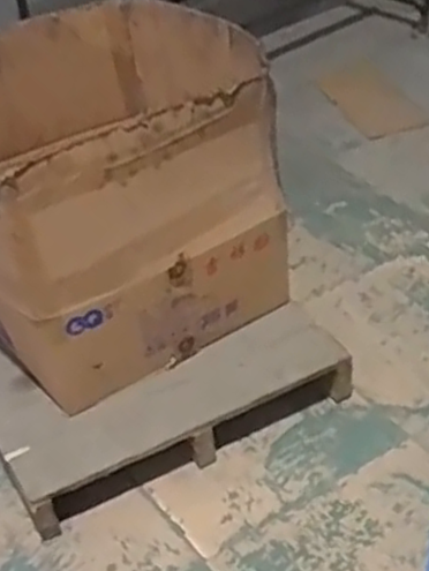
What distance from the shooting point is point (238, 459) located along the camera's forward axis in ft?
5.422

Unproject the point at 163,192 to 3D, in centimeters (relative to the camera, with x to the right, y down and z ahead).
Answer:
(-8.9, -15.9, 154.1)

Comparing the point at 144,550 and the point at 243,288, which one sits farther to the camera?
the point at 243,288

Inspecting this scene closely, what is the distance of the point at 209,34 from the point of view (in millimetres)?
1852

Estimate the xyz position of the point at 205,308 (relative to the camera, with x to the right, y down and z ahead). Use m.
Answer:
(-0.017, 0.049, 1.706)

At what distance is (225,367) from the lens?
1718 millimetres

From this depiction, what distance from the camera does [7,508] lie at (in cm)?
161.7

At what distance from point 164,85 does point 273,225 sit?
485mm

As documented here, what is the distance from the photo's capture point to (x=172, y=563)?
4.802 ft

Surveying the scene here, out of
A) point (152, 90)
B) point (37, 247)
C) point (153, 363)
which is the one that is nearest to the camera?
point (37, 247)

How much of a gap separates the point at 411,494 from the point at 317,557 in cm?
24.2

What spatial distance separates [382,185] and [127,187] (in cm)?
112.1

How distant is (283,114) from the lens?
264.4 cm

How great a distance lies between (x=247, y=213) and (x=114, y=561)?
2.289 ft

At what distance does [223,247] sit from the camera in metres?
1.649

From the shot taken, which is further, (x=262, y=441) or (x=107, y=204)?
(x=262, y=441)

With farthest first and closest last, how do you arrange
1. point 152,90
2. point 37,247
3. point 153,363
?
point 152,90 → point 153,363 → point 37,247

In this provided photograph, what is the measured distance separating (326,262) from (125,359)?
0.747m

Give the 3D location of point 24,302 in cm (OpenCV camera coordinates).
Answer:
(-32.7, 3.4, 149.3)

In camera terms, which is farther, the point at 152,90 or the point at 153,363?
the point at 152,90

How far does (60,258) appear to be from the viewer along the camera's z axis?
58.16 inches

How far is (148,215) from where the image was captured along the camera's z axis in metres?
1.537

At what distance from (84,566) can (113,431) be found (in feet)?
0.830
